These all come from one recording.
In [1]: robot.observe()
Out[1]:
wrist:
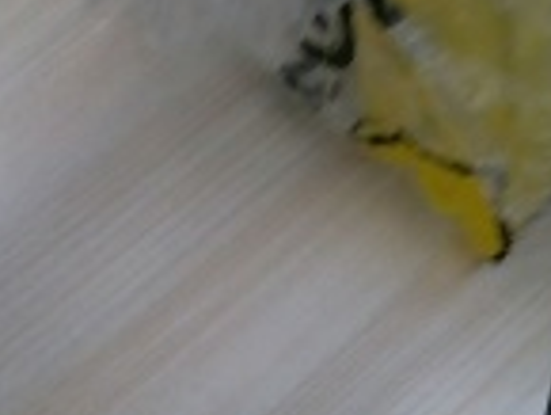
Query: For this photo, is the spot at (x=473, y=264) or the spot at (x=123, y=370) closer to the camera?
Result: The spot at (x=123, y=370)
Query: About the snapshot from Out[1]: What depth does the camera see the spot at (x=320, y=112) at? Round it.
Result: 18cm
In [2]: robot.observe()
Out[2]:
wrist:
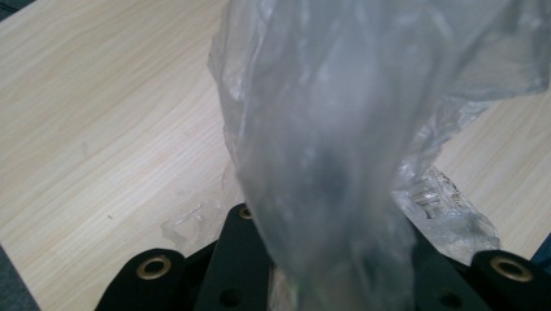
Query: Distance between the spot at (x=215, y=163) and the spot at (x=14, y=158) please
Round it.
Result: 22cm
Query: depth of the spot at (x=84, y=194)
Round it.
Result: 28cm
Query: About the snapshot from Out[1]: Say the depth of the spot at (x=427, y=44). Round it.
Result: 16cm
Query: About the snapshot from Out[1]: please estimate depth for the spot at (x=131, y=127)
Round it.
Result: 17cm
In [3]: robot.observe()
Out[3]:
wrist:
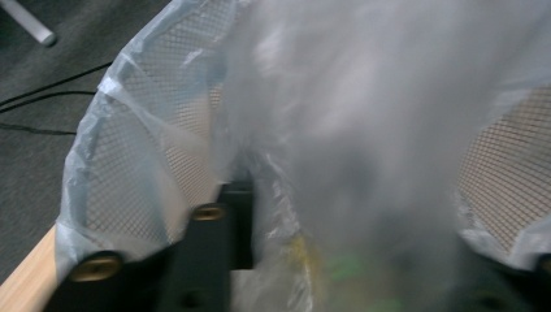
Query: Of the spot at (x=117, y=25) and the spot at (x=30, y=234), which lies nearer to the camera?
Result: The spot at (x=30, y=234)
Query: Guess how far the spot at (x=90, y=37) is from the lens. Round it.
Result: 131cm
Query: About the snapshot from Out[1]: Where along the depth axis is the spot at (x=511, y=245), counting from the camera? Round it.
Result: 17cm
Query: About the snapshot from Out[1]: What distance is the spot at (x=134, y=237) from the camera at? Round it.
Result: 16cm
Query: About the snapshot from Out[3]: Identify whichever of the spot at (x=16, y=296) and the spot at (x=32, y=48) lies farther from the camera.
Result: The spot at (x=32, y=48)
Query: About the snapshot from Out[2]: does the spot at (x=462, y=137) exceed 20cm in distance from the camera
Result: Yes
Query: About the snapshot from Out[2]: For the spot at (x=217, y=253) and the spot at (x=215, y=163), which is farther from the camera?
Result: The spot at (x=215, y=163)
